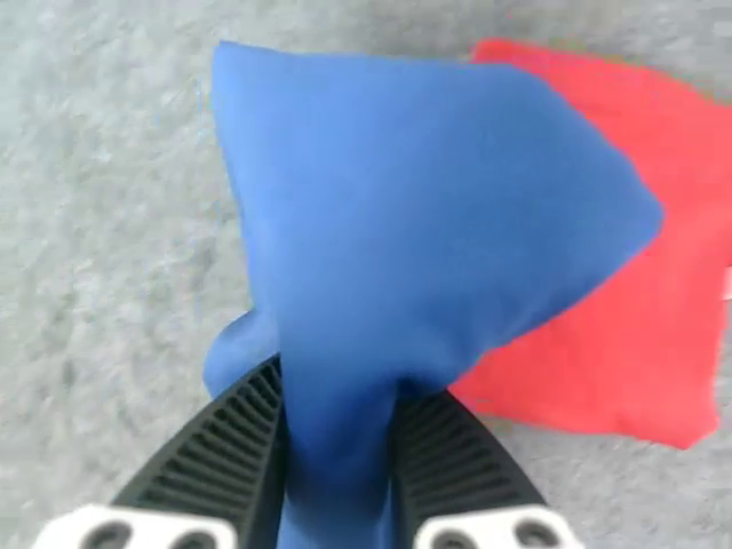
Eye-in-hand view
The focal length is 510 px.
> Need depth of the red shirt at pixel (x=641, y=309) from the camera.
approx. 26.6 cm
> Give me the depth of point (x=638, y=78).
approx. 27.3 cm
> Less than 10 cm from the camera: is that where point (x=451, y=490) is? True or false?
true
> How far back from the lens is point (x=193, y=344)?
approx. 28.5 cm
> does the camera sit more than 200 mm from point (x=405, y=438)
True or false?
false
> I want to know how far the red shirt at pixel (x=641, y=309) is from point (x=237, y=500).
approx. 24.3 cm
